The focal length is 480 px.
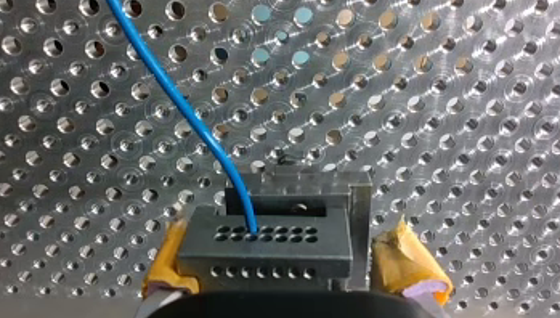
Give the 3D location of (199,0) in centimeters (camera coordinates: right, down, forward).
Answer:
(-3.8, -7.4, 22.9)

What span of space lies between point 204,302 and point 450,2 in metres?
0.20

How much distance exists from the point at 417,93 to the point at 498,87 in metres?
0.04

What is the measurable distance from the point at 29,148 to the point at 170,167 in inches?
2.95

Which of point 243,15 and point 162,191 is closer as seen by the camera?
point 243,15

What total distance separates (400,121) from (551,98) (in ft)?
0.25

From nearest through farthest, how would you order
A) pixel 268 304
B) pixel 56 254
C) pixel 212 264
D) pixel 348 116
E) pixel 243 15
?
pixel 268 304, pixel 212 264, pixel 243 15, pixel 348 116, pixel 56 254

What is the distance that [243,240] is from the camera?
0.387ft

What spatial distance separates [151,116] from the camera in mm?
253

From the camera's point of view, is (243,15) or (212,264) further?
(243,15)

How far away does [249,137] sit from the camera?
25.8cm

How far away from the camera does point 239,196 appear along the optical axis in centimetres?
12.1

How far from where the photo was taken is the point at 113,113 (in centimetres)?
25.3

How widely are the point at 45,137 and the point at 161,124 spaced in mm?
62

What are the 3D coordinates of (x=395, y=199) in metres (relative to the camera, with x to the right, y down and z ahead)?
(0.066, 0.023, 0.274)

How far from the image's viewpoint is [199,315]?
7.8cm

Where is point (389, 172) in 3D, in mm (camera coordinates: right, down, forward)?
(60, 8, 266)

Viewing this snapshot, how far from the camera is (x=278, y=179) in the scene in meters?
0.14

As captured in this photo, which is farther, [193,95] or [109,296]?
[109,296]

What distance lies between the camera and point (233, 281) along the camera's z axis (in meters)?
0.12

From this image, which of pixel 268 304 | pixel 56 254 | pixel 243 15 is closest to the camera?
pixel 268 304

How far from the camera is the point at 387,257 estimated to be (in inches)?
4.71
